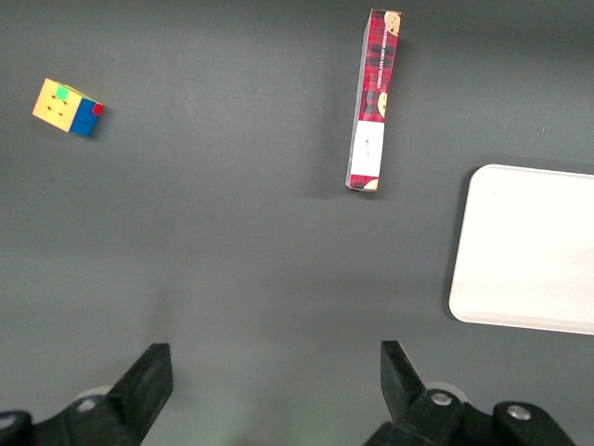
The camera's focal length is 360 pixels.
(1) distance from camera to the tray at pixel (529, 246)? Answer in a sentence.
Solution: That's 58.8cm.
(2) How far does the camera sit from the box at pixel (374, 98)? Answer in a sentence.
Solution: The camera is 49.7cm from the box at pixel (374, 98).
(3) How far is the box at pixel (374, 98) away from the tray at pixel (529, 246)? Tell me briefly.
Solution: Around 35.7cm, point to point.
